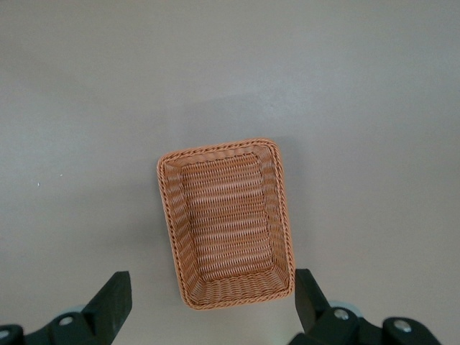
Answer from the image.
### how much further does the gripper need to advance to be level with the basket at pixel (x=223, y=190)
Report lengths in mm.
439

